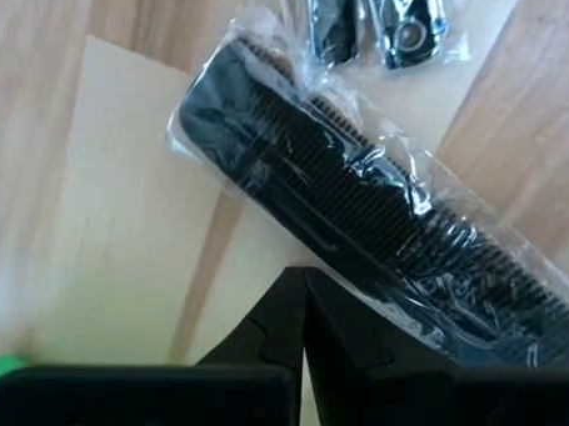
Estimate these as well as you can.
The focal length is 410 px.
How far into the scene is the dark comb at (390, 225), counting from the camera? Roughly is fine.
10 cm.

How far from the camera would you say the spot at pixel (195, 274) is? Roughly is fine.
11 cm.

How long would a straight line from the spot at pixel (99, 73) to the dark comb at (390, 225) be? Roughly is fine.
8 cm.

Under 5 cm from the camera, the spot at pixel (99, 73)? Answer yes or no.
No.

